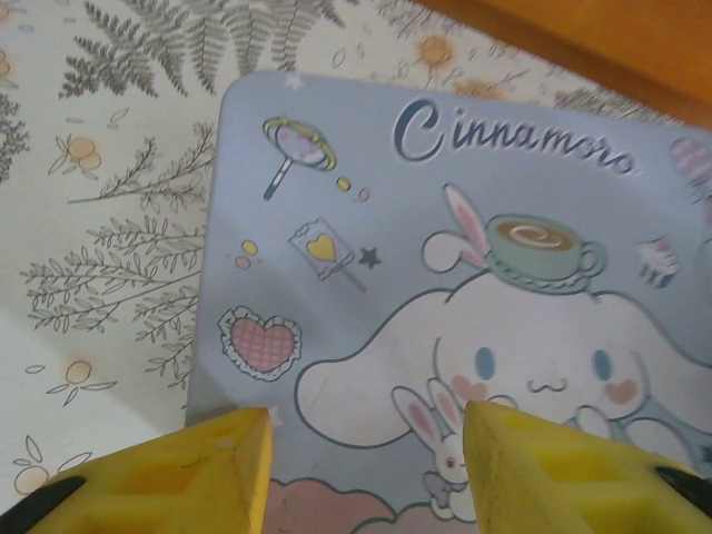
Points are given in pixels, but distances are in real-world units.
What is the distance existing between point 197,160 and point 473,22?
173 millimetres

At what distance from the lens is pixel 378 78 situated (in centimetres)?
22.5

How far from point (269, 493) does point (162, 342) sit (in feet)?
0.327

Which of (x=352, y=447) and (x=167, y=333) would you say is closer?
(x=352, y=447)

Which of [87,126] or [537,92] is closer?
[87,126]

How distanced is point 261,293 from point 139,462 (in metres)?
0.039

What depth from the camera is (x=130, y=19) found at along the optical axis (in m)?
0.208

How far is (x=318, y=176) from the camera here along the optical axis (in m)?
0.104

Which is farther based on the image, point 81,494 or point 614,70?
point 614,70

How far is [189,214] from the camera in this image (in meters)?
0.185

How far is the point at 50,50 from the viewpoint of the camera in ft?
0.642

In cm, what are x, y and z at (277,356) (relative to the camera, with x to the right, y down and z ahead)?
(-1.8, 1.9, 9.2)

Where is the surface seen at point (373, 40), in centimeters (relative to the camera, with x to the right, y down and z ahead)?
(0.7, -12.3, 23.2)

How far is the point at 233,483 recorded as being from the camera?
0.227 ft

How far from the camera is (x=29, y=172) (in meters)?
0.177

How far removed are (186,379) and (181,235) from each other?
6.0 centimetres

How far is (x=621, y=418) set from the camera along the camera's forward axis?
105 millimetres

